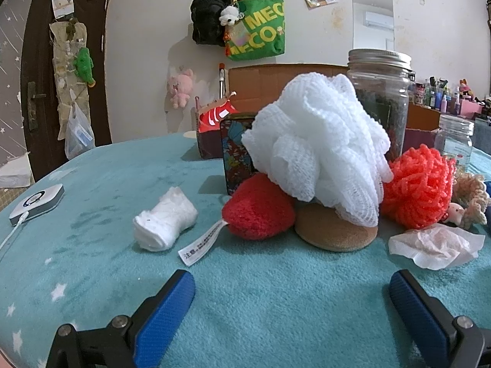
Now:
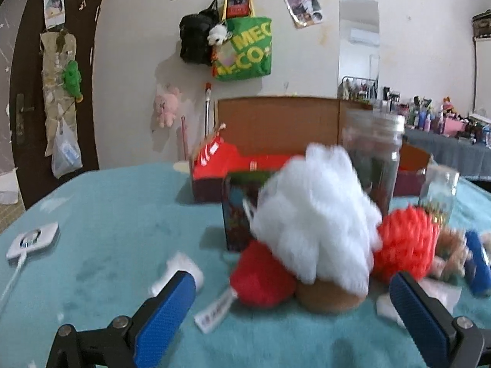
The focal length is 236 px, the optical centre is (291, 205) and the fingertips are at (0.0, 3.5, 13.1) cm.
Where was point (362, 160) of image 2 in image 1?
[369, 97]
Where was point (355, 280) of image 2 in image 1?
[361, 202]
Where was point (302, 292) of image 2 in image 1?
[303, 224]
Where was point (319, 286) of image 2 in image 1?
[322, 216]
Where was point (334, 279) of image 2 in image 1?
[336, 202]
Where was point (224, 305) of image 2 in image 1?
[212, 235]
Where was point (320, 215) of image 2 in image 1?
[316, 122]
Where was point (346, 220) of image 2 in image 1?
[347, 130]
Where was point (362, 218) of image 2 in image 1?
[367, 134]
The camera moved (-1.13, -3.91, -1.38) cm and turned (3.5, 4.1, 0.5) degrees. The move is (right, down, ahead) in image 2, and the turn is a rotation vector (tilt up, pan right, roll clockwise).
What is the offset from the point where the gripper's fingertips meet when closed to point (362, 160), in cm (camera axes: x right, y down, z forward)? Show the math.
Match in image 1: (369, 97)
Lens distortion: too large to triangulate
Depth ≈ 18.9 cm
Right of the camera ≈ 6.0 cm
Down from the camera ≈ -3.7 cm
From the fingertips = (right, down, depth) - fingertips = (6.0, -3.7, 18.9) - (0.0, 3.5, 13.1) = (6.0, -7.2, 5.8) cm
If I closed now, would that point be between the fingertips? no
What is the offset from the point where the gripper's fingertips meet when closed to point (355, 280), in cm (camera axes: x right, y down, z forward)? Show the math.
Match in image 1: (361, 202)
Lens distortion: too large to triangulate
Depth ≈ 12.9 cm
Right of the camera ≈ 3.7 cm
Down from the camera ≈ 4.4 cm
From the fingertips = (right, down, depth) - fingertips = (3.7, 4.4, 12.9) - (0.0, 3.5, 13.1) = (3.7, 0.9, -0.2) cm
If I closed now, would that point be between the fingertips? maybe
